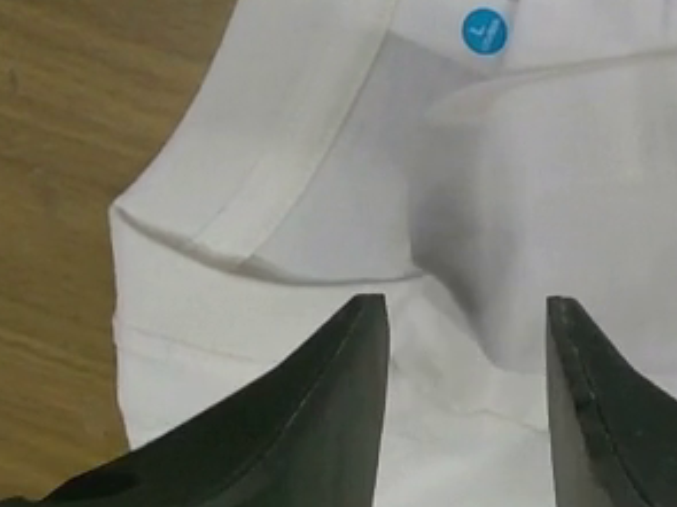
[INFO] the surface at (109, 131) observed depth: 198 mm.
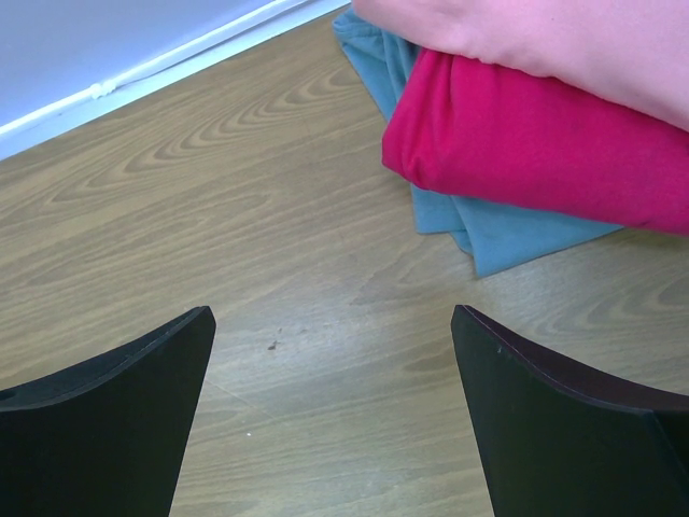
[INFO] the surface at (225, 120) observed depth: 379 mm.
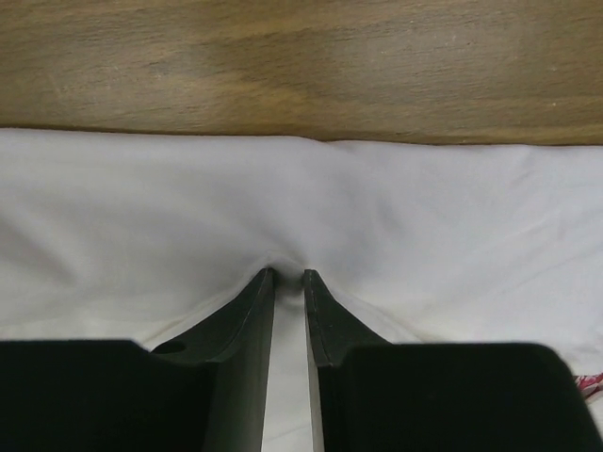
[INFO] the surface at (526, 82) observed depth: 138 mm.
